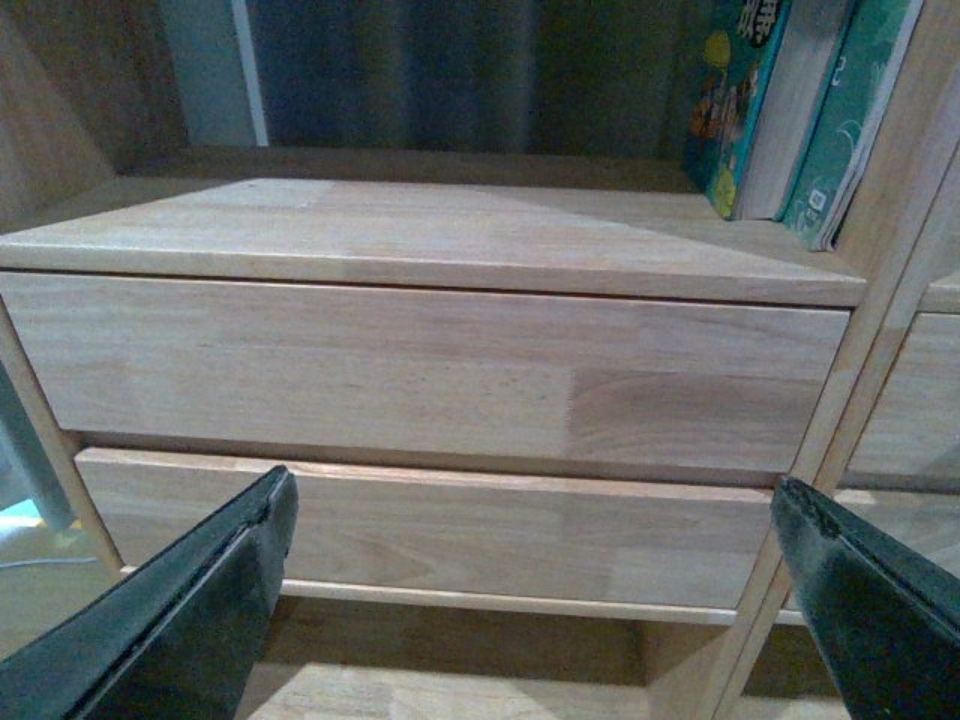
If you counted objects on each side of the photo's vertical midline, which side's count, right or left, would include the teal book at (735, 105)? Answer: Right.
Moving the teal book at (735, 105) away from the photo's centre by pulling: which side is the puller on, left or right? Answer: Right.
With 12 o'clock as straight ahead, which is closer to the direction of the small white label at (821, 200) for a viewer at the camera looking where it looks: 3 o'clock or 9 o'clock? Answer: 3 o'clock.
